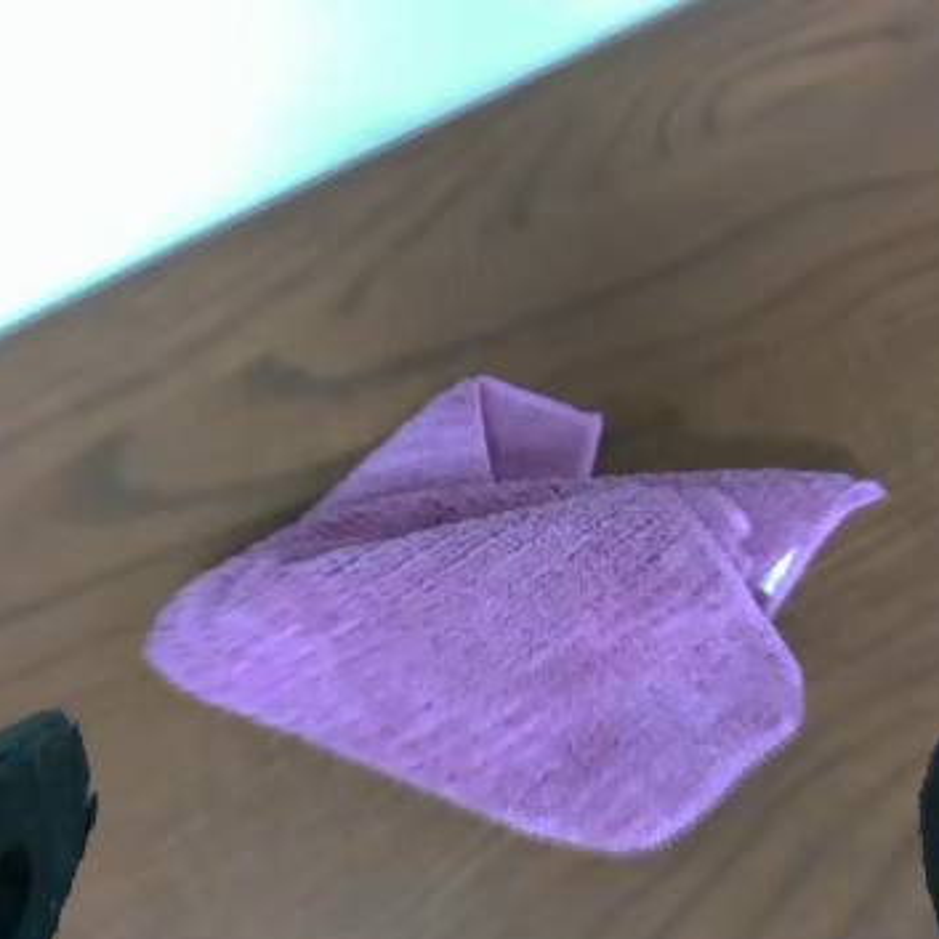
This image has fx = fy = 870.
The soft lilac terry cloth at 493,626 — how wide is it in reality? Roughly is fine.
16 centimetres

What's the range from the camera to the soft lilac terry cloth at 493,626? Roughly is fine.
24 centimetres

